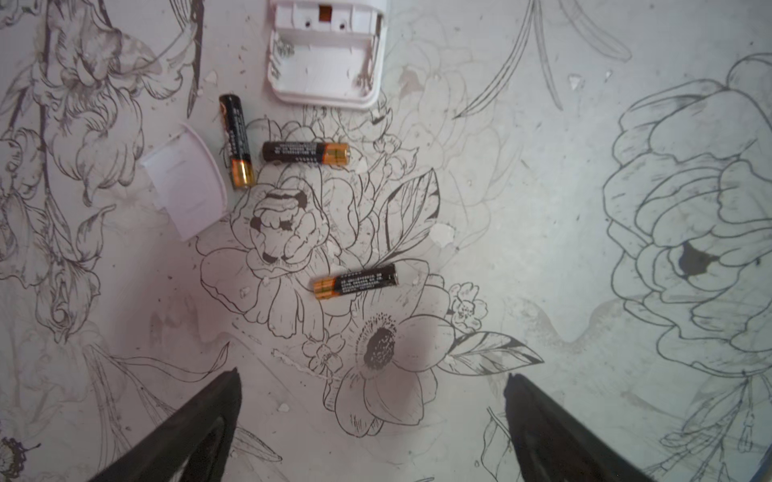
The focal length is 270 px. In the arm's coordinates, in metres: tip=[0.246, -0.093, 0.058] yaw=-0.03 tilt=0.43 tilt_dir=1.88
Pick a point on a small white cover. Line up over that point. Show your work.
Small white cover: at (181, 166)
Where the gripper would land: (382, 330)
Offset right in the image ≈ -0.111 m
Offset up in the image ≈ 0.083 m
Image right, in the arm's axes = (cos(yaw), sin(yaw)) = (cos(-0.03), sin(-0.03)) = (1.000, -0.030)
Image up, in the arm's axes = (-sin(yaw), cos(yaw)) = (0.030, 1.000)
Move = offset right × image right + offset up × image up = -0.111 × (1.000, -0.030) + 0.083 × (0.030, 1.000) = (-0.109, 0.086) m
New position = tip + move = (0.246, -0.093) + (-0.109, 0.086) = (0.137, -0.007) m
Distance to move = √((-0.109)² + 0.086²) = 0.139 m
Lined up to begin with (within 0.02 m)? 0.139 ≥ 0.02, so no
